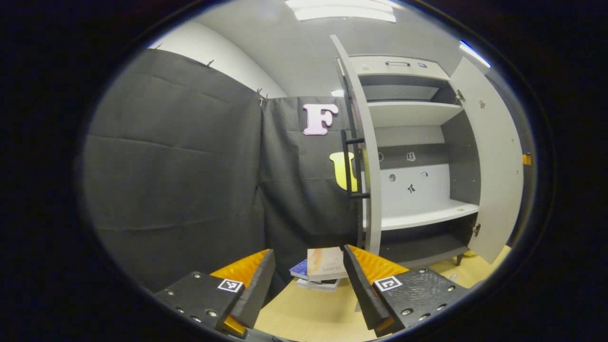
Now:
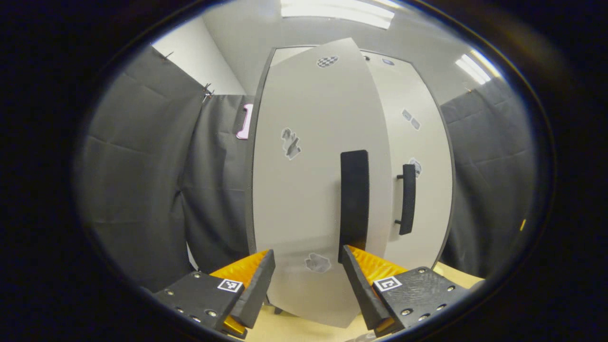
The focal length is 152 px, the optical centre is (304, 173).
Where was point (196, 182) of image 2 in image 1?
[274, 175]
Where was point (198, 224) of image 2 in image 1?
[277, 214]
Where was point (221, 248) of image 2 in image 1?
[299, 234]
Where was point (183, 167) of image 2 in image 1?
[257, 164]
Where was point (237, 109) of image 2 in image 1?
[297, 110]
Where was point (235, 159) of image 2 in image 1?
[307, 153]
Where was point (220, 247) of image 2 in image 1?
[298, 233]
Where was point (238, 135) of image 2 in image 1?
[305, 131]
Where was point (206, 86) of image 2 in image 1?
[258, 91]
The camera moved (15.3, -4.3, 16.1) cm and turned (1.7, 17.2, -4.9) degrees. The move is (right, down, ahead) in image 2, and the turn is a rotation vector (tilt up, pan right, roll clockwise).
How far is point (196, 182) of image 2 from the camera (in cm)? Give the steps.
In image 1: (274, 175)
Lens distortion: too large to triangulate
Depth ≈ 76.8 cm
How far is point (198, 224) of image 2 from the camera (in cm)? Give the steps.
In image 1: (277, 214)
Lens distortion: too large to triangulate
Depth ≈ 71.1 cm
